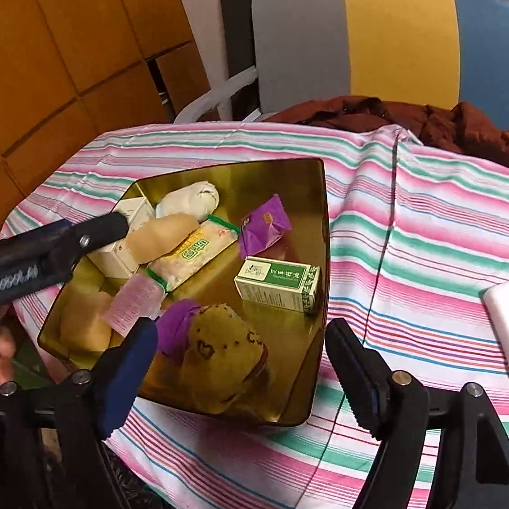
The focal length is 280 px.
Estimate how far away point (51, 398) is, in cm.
6.1
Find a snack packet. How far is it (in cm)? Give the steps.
Position in the image: (265, 226)
Opposite edges: (239, 245), (284, 211)
Span in the image = sqrt((284 - 239)**2 + (245 - 211)**2) = 56 px
Real span ~ 5.9 cm
Distance from the camera = focal length * real span / span in the image = 280 * 5.9 / 56 = 29.5 cm
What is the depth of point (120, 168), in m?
0.563
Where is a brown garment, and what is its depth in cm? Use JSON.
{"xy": [465, 131], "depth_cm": 45.5}
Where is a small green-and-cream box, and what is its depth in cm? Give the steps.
Position in the image: (277, 283)
Opposite edges: (272, 305), (280, 261)
Span in the image = sqrt((280 - 272)**2 + (305 - 261)**2) = 45 px
Real span ~ 4.0 cm
Distance from the camera = focal length * real span / span in the image = 280 * 4.0 / 45 = 24.9 cm
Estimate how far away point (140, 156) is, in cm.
57.6
